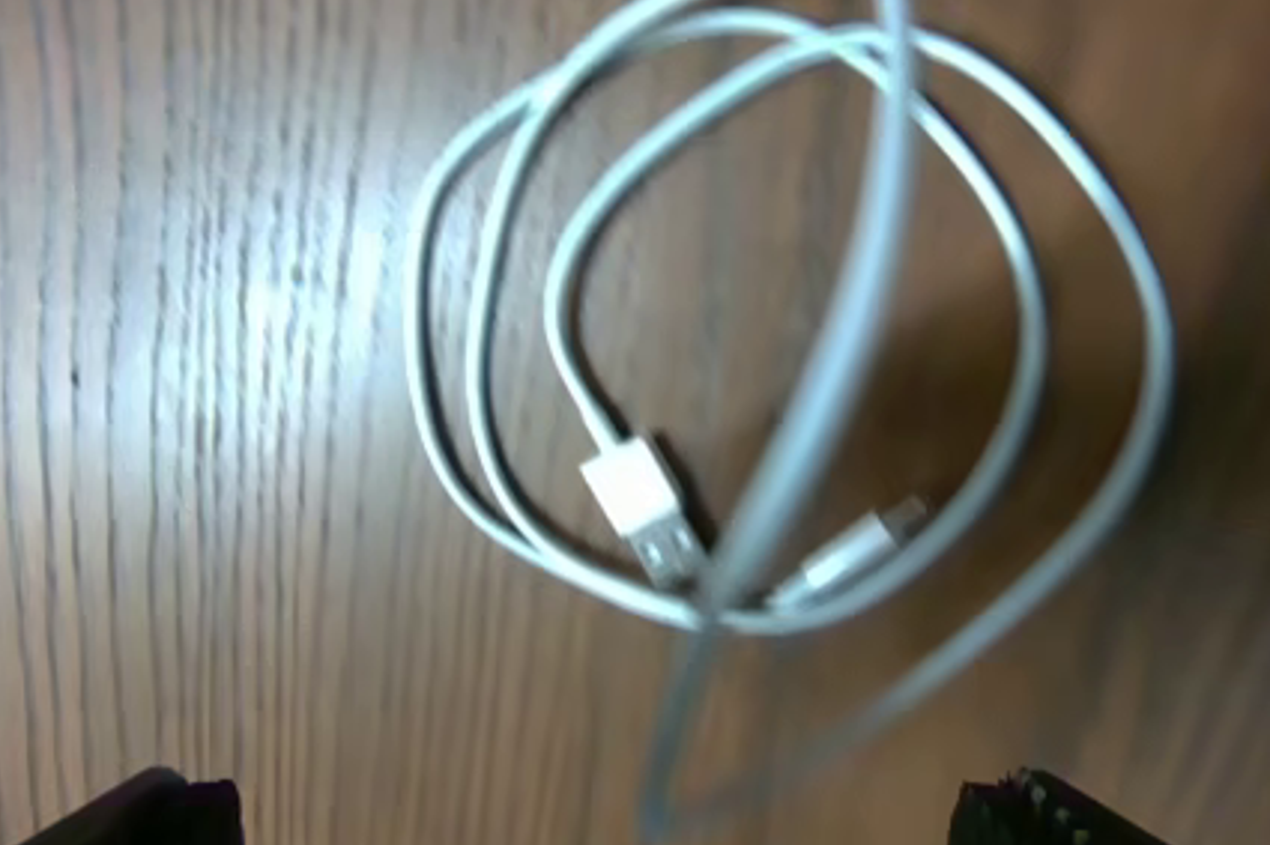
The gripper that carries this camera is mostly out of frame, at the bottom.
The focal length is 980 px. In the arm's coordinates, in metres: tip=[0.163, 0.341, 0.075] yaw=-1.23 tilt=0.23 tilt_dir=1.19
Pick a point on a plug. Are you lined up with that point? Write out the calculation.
Plug: pixel (629, 479)
Spot straight below the gripper: (674, 531)
Error right in the image ≈ -0.008 m
Error up in the image ≈ 0.009 m
Image right, in the arm's axes = (cos(yaw), sin(yaw)) = (cos(-1.23), sin(-1.23)) = (0.334, -0.942)
Image up, in the arm's axes = (-sin(yaw), cos(yaw)) = (0.942, 0.334)
Move = error right × image right + error up × image up = -0.008 × (0.334, -0.942) + 0.009 × (0.942, 0.334) = (0.006, 0.011) m
Goal = tip + move = (0.163, 0.341) + (0.006, 0.011) = (0.169, 0.352) m
Length of the move = √(0.006² + 0.011²) = 0.013 m
Lined up (within 0.02 m)? 0.013 < 0.02, so yes
